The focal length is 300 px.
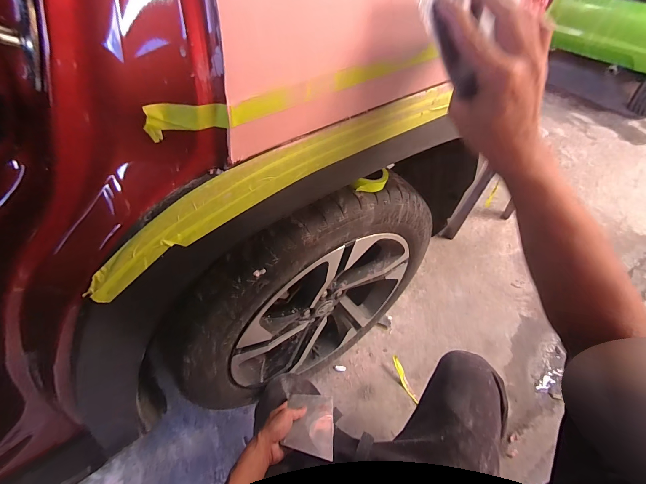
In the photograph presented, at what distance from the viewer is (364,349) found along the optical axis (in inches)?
40.52

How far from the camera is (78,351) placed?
31.2cm

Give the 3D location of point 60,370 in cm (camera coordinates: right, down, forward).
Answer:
(-28.7, 14.1, 33.1)

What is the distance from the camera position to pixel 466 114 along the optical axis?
0.284 metres

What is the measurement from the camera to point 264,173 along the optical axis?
0.973ft

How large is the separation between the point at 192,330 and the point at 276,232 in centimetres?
19.8

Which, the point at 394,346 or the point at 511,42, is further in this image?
the point at 394,346

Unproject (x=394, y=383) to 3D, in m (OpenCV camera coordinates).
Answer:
(0.226, 0.445, 0.954)

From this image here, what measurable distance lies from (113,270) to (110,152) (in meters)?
0.102

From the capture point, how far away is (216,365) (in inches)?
21.31

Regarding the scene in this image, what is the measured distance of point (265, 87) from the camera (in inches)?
9.56

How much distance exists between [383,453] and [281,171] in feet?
1.758

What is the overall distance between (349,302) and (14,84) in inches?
27.38

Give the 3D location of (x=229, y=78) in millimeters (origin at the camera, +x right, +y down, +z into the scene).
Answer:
(-70, -121, 225)

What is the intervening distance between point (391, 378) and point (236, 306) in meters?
0.704

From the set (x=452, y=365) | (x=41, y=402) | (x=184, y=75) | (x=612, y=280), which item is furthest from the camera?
(x=452, y=365)

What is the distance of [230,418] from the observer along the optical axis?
85.4 cm

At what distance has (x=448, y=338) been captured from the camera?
108.5 cm

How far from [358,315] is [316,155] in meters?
0.616

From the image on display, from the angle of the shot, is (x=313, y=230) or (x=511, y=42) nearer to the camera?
(x=511, y=42)

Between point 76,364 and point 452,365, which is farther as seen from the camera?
point 452,365

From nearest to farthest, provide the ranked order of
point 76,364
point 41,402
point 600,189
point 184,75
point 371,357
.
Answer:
point 184,75
point 76,364
point 41,402
point 371,357
point 600,189

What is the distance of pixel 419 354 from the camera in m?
1.033
